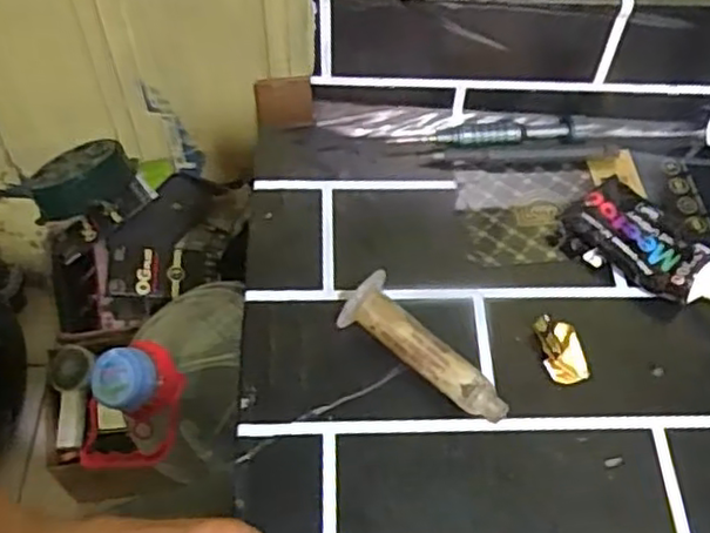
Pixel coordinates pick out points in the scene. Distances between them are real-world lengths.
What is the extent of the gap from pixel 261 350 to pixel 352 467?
0.072 m

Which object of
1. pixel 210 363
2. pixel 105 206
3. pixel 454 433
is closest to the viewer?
pixel 454 433

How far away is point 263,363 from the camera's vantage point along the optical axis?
1.211 ft

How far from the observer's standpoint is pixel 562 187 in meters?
0.433

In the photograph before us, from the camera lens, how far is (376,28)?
0.395 m

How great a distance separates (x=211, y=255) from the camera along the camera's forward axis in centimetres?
116.9

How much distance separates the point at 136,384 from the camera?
73.8 centimetres

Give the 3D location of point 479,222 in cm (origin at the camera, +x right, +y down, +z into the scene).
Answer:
(6.7, -2.4, 41.6)

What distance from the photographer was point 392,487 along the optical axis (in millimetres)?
340

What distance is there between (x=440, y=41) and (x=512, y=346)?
0.162 m

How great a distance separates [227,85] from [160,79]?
0.320ft

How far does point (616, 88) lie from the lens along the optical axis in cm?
43.5

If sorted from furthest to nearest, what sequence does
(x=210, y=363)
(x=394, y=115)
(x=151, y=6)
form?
(x=151, y=6), (x=210, y=363), (x=394, y=115)

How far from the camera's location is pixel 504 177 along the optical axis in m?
0.433

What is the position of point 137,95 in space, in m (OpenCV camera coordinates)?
(-0.327, -0.257, 1.174)

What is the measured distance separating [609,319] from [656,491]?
0.287 ft

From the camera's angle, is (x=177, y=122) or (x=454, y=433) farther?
(x=177, y=122)

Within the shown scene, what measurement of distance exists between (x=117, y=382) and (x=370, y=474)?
454mm

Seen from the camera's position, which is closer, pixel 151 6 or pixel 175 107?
pixel 151 6

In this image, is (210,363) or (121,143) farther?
(121,143)

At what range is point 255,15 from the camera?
3.495 ft

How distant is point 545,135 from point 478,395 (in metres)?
0.171

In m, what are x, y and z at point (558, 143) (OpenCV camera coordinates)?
(0.115, -0.069, 0.437)
